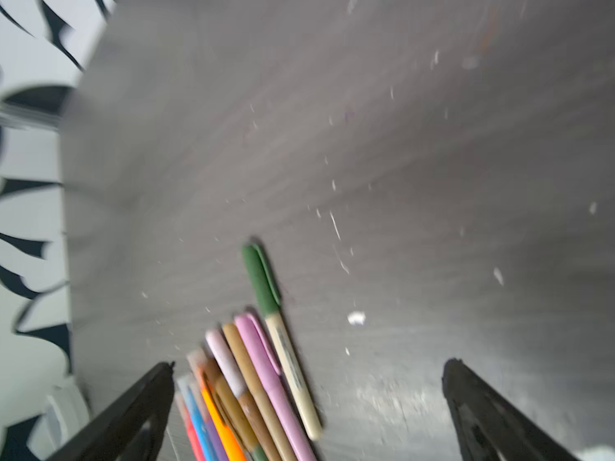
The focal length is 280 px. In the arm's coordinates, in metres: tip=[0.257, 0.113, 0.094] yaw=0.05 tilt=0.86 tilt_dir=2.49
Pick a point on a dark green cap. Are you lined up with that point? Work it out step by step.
Dark green cap: pixel (262, 279)
Spot straight below the gripper: (407, 316)
Error right in the image ~ -0.112 m
Error up in the image ~ 0.009 m
Image right, in the arm's axes = (cos(yaw), sin(yaw)) = (cos(0.05), sin(0.05)) = (0.999, 0.050)
Image up, in the arm's axes = (-sin(yaw), cos(yaw)) = (-0.050, 0.999)
Move = error right * image right + error up * image up = -0.112 * (0.999, 0.050) + 0.009 * (-0.050, 0.999) = (-0.112, 0.003) m
New position = tip + move = (0.257, 0.113) + (-0.112, 0.003) = (0.145, 0.116) m
Distance to move = sqrt((-0.112)**2 + 0.003**2) = 0.112 m
Lined up (within 0.02 m)? 0.112 >= 0.02, so no
